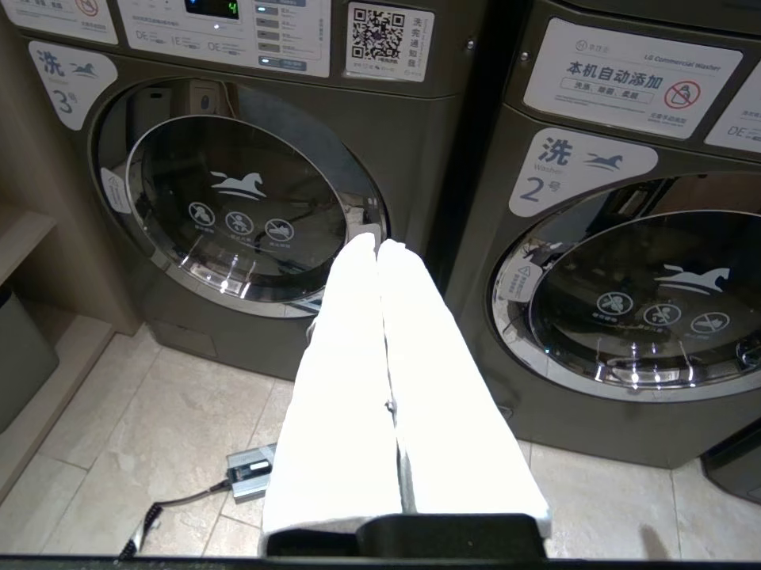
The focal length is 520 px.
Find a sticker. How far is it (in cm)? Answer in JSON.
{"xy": [632, 81], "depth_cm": 57.2}
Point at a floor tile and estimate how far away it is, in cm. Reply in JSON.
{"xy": [608, 495], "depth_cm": 121.0}
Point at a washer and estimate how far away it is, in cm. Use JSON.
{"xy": [640, 291], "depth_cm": 82.6}
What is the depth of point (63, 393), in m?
1.292
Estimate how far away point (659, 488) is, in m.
1.221
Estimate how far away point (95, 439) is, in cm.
126.3
